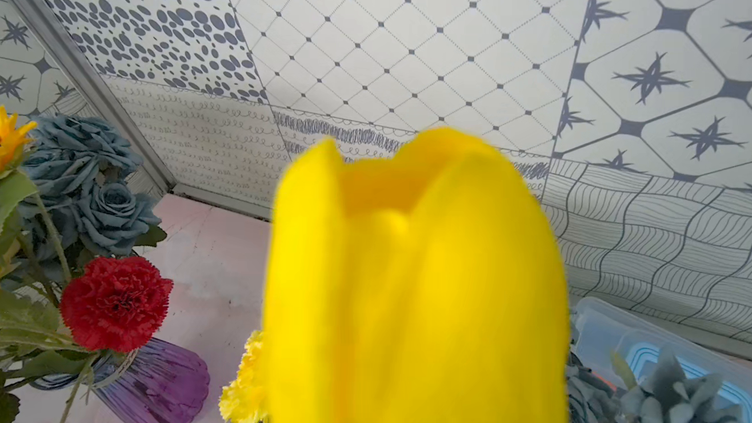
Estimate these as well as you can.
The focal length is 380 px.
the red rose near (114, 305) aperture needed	7 cm
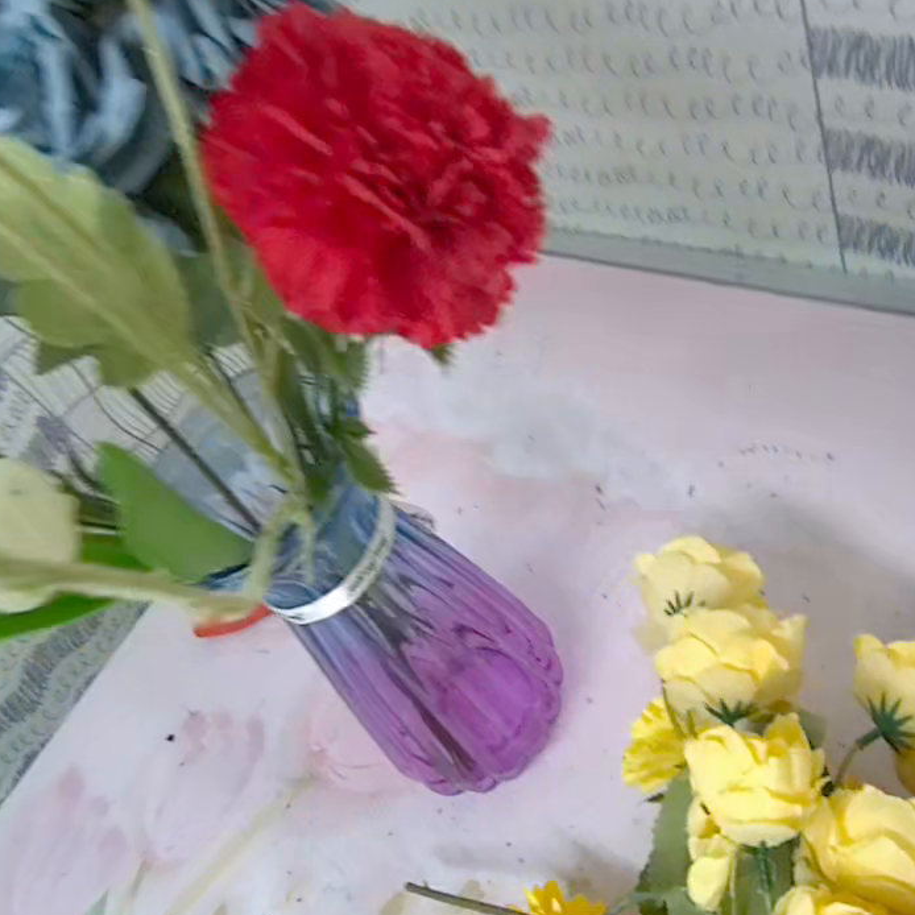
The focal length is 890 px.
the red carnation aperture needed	7 cm
